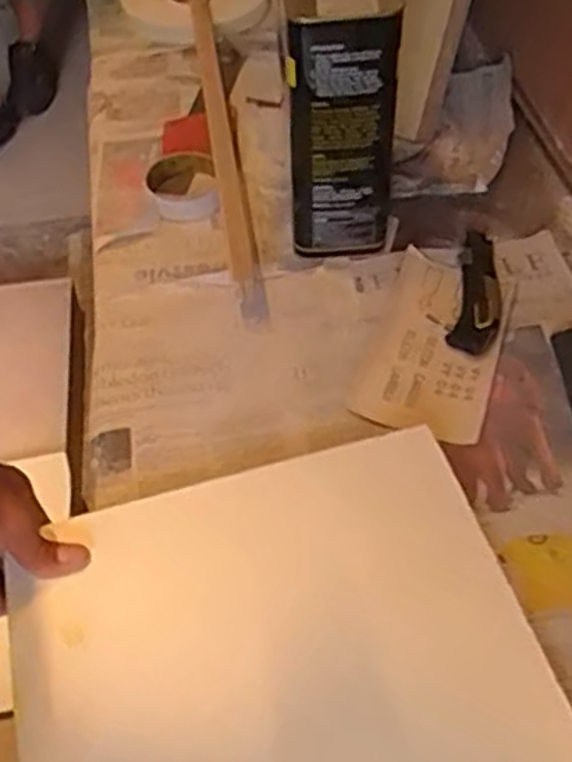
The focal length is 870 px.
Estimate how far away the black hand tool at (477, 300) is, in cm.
75.5
